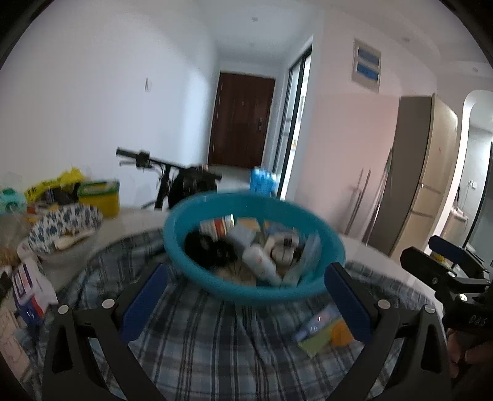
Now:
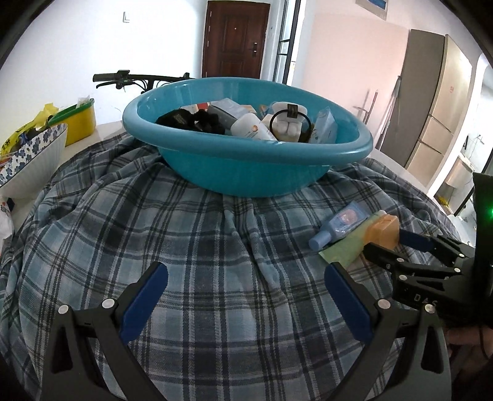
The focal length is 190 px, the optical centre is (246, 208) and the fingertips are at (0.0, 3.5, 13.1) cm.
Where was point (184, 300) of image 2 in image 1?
[211, 369]
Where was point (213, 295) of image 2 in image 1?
[230, 367]
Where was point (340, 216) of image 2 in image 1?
[316, 317]
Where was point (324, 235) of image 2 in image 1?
[302, 333]
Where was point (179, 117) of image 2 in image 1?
[204, 243]
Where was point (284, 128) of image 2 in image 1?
[281, 256]
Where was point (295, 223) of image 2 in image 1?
[283, 325]
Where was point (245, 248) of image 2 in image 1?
[250, 341]
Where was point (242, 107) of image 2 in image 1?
[250, 230]
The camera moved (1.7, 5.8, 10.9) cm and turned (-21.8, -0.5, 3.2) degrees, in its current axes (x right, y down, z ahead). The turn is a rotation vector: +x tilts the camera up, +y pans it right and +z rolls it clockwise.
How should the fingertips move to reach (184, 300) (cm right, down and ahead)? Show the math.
Match in image 1: (211, 369)
Lens distortion: significant, but it mostly cancels in the depth
With the camera's turn undone = (211, 369) rotated by (21.8, 0.5, -3.2) degrees = (225, 273)
Shift in x = 225 - 184 = 41 px
Pixels from centre = 225 - 246 = -21 px
Depth = (focal length · move right - pixels from centre · move ahead) / shift = (190 · 1.7 - (-21) · 10.9) / 41 = (323 - (-228.9)) / 41 = 551.9 / 41 = 13.5 cm
Right of the camera ≈ -5.0 cm
Down from the camera ≈ 7.5 cm
Offset = (right, down, depth) - fingertips = (-5.0, 7.5, 13.5) - (0.0, 3.5, 13.1) = (-5.0, 4.0, 0.4) cm
Would closing now pinch that exact spot? no
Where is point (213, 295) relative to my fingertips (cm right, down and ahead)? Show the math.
Match in image 1: (230, 367)
Lens distortion: significant, but it mostly cancels in the depth
With the camera's turn undone = (230, 367) rotated by (21.8, 0.5, -3.2) degrees = (240, 271)
Shift in x = 240 - 213 = 27 px
Pixels from centre = 240 - 246 = -6 px
Depth = (focal length · move right - pixels from centre · move ahead) / shift = (190 · 1.7 - (-6) · 10.9) / 27 = (323 - (-65.4)) / 27 = 388.4 / 27 = 14.4 cm
Right of the camera ≈ -2.7 cm
Down from the camera ≈ 7.2 cm
Offset = (right, down, depth) - fingertips = (-2.7, 7.2, 14.4) - (0.0, 3.5, 13.1) = (-2.7, 3.7, 1.3) cm
Would closing now pinch that exact spot? no
